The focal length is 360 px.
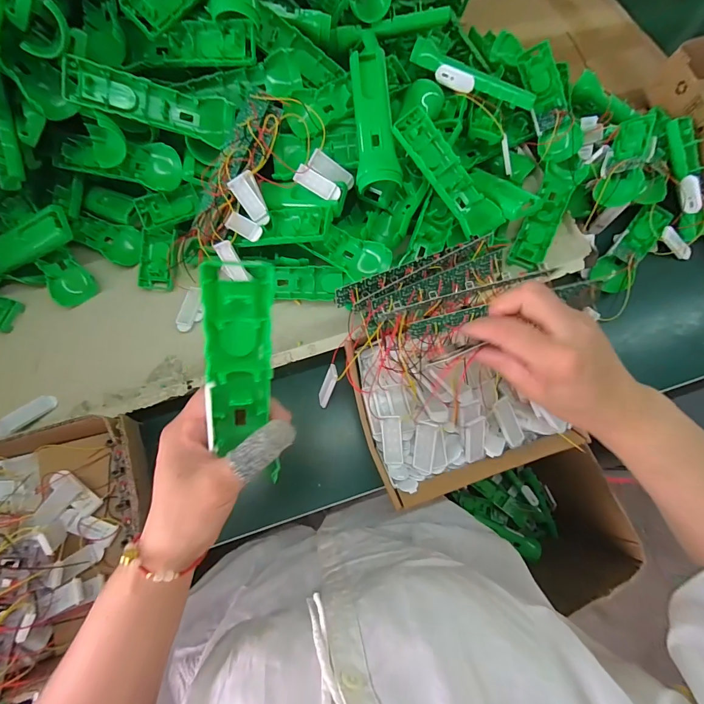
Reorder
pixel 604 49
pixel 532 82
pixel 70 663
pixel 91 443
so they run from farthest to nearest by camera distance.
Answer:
pixel 604 49
pixel 532 82
pixel 91 443
pixel 70 663

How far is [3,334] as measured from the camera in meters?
0.424

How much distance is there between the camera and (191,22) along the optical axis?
14.76 inches

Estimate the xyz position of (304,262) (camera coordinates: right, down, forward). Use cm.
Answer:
(-5.7, -10.7, 43.1)

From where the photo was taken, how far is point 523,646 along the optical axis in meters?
0.206

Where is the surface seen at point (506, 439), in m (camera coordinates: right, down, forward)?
(0.161, 0.092, 0.378)

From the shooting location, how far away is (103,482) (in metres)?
0.379

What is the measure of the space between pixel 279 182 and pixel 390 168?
4.99 inches

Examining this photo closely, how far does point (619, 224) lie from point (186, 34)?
578mm

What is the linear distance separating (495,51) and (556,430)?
0.497 metres

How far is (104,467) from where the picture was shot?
382 millimetres

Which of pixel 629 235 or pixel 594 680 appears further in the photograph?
pixel 629 235

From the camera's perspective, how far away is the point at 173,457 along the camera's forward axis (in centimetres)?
22.8

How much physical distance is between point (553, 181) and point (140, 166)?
506mm

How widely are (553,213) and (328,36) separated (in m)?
0.341

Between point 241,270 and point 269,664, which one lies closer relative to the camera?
point 269,664

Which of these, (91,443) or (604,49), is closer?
(91,443)

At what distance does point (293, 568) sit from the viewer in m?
0.387

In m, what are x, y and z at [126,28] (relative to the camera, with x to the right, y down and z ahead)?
(-0.240, -0.344, 0.384)

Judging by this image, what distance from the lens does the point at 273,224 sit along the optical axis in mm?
410

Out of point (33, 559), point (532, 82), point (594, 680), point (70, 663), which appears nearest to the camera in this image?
point (594, 680)

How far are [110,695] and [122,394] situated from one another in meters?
0.279

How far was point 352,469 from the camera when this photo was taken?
53.5 centimetres
